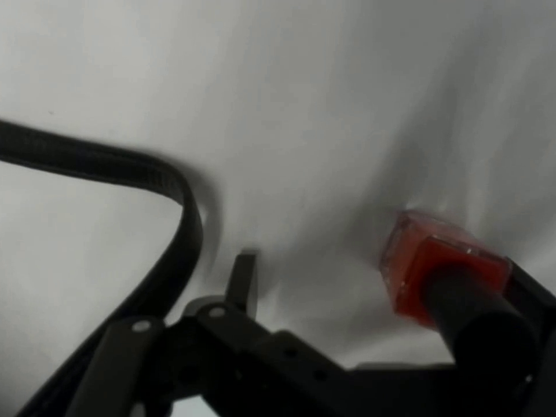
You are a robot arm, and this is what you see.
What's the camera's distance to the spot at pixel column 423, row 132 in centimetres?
15.5
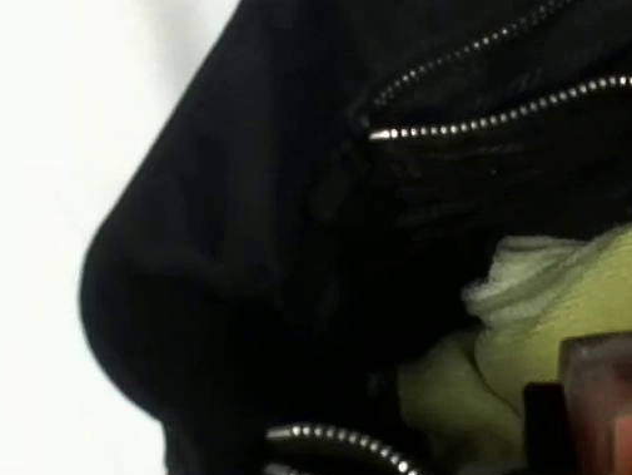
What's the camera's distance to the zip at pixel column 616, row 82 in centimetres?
18.3
